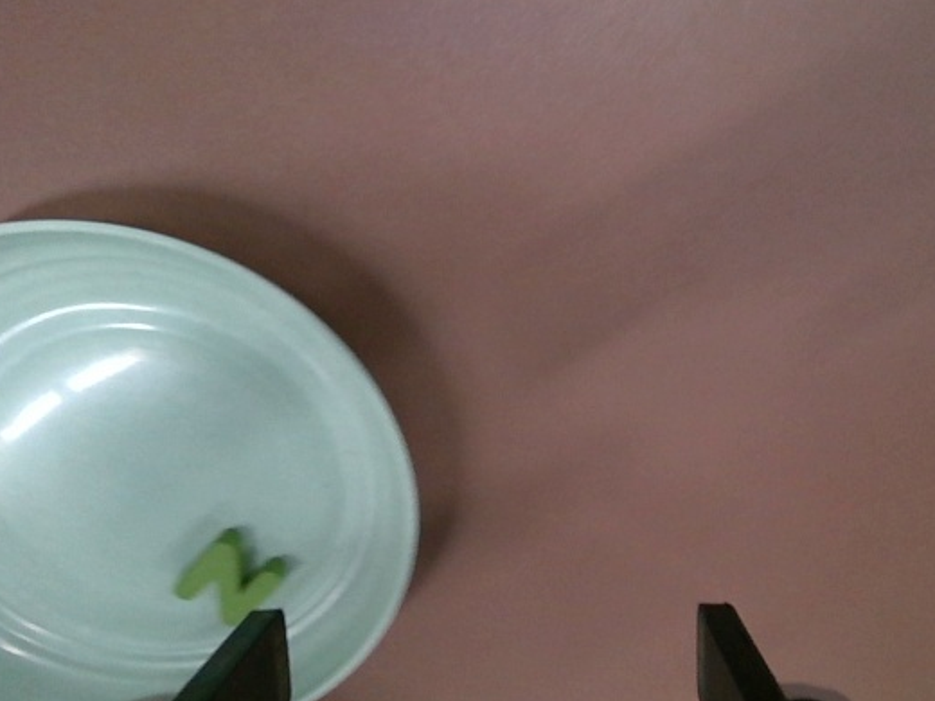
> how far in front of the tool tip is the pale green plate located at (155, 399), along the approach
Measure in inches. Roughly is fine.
3 in
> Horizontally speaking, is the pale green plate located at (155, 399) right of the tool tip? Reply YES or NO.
NO
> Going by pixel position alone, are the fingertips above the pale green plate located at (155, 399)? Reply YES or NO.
NO
